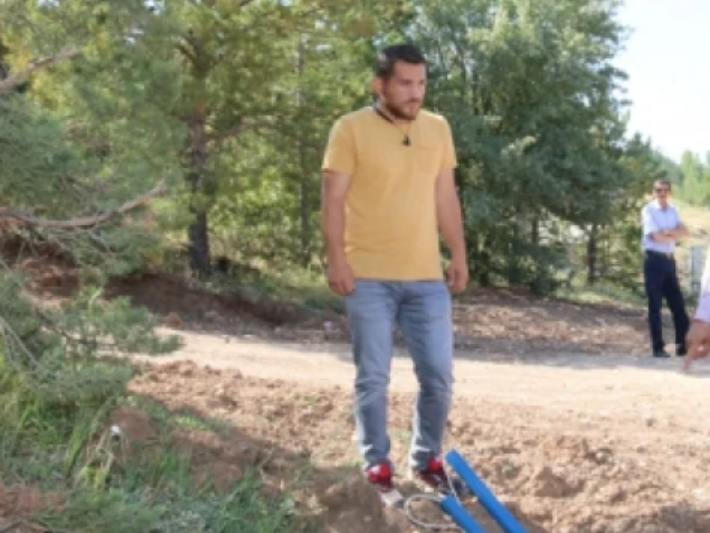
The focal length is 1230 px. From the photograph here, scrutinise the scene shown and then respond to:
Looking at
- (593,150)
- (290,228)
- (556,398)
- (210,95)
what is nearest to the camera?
(556,398)

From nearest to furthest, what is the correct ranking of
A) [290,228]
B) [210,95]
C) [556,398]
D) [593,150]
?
[556,398]
[210,95]
[290,228]
[593,150]

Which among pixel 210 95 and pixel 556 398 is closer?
pixel 556 398

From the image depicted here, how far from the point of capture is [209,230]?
18.7 m

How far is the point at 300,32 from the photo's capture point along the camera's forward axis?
16.2 meters

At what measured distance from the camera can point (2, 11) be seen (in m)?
5.60

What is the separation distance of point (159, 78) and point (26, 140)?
1.09 m

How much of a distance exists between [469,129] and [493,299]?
11.9 feet

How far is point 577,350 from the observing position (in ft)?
44.2

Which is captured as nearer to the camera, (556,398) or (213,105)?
(556,398)

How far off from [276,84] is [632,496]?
11484mm

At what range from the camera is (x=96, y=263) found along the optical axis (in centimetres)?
488

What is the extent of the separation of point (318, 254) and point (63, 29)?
1387cm

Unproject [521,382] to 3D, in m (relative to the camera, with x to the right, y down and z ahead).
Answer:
(1.41, 0.98, 10.34)

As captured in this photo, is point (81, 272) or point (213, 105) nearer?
point (81, 272)

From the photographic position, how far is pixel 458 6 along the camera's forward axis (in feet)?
76.3

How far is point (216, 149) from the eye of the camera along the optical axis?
16116mm

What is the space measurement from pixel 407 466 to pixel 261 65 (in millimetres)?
10746

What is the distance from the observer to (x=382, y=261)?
17.0ft

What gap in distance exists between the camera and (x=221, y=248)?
19.3 metres

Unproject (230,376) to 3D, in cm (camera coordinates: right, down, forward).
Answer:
(-79, 70, 810)

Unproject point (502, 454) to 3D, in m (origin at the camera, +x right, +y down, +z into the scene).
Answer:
(0.74, 0.94, 6.16)

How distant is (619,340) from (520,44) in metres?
9.42
